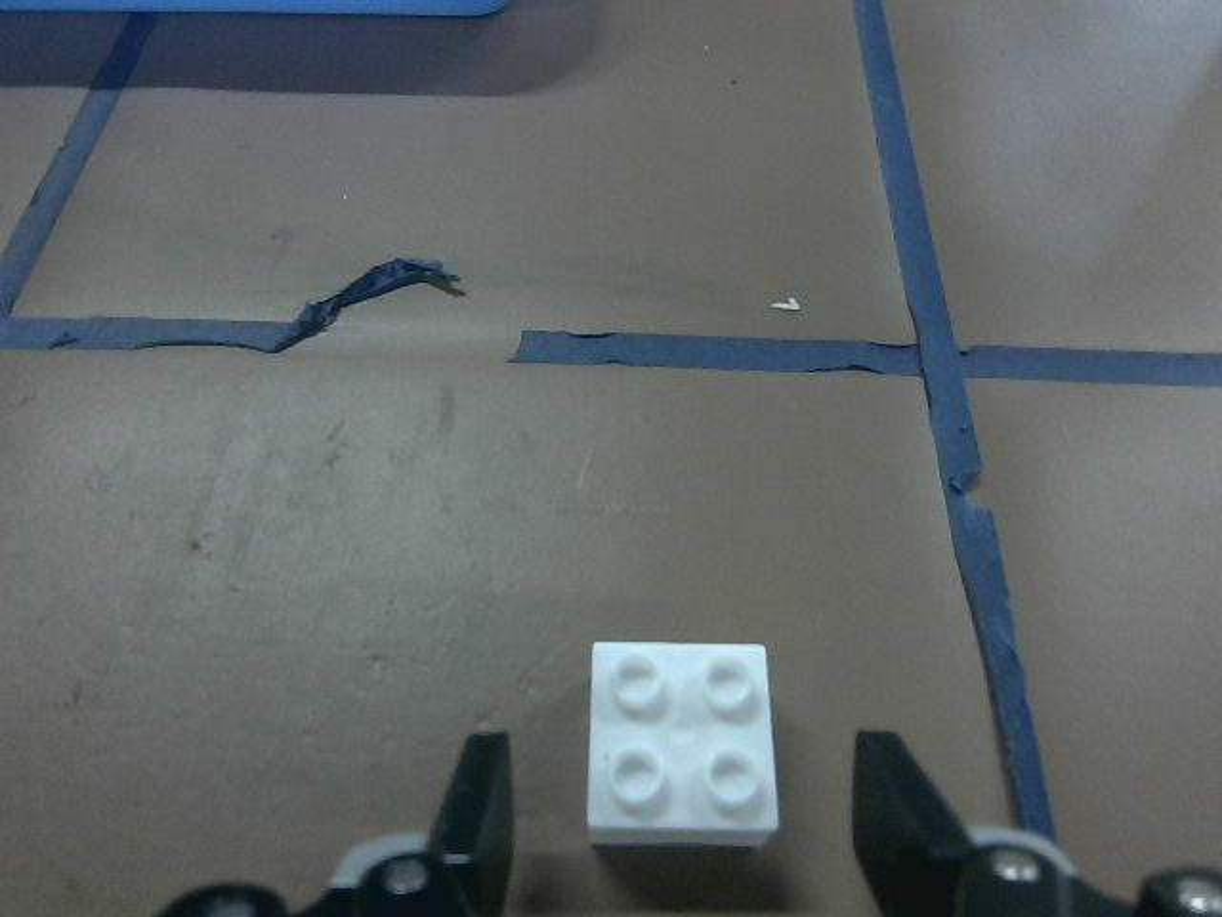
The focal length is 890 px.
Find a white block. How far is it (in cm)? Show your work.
Location: (680, 711)
Edge pixels: (682, 842), (685, 644)
Span in the image = √((685 - 682)² + (842 - 644)²) = 198 px
Physical span ≈ 3.3 cm
Depth = focal length · physical span / span in the image = 890 · 3.3 / 198 = 14.8 cm
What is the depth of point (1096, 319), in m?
0.229
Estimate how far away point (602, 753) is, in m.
0.151
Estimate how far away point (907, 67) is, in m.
0.282
